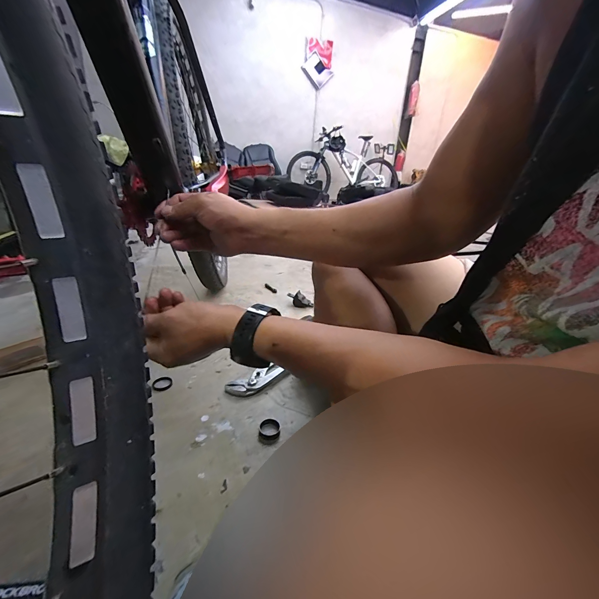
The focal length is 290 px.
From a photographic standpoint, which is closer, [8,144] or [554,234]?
[8,144]

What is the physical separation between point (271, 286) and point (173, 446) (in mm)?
652

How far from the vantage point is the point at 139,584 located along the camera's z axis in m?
0.19

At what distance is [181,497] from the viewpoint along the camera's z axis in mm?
345

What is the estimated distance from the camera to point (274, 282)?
1037 millimetres

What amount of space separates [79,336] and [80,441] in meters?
0.06

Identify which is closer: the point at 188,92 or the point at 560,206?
the point at 560,206

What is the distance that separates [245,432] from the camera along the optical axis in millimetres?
436

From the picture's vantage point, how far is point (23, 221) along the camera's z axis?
0.506 feet

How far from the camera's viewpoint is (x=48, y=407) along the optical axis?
45.8 centimetres

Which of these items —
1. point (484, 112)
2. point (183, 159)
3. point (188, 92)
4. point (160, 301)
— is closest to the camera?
point (484, 112)

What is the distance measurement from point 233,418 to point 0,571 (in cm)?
26.5

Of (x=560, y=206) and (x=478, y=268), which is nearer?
(x=560, y=206)

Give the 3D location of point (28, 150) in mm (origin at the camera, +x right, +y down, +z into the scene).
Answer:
(-138, -76, 149)

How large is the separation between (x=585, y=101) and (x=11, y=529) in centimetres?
61.7

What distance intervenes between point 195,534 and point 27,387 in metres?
0.40

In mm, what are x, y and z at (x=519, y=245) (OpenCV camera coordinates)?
(194, -47, 257)

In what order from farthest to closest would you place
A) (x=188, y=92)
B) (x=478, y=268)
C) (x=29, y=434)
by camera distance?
(x=188, y=92) → (x=29, y=434) → (x=478, y=268)

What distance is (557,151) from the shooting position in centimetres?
20.1

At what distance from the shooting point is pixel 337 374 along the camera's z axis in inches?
9.67

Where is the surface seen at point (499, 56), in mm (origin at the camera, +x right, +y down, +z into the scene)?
(169, -205, 247)

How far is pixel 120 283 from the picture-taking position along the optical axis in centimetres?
20.2

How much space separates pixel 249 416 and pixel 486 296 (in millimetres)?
372
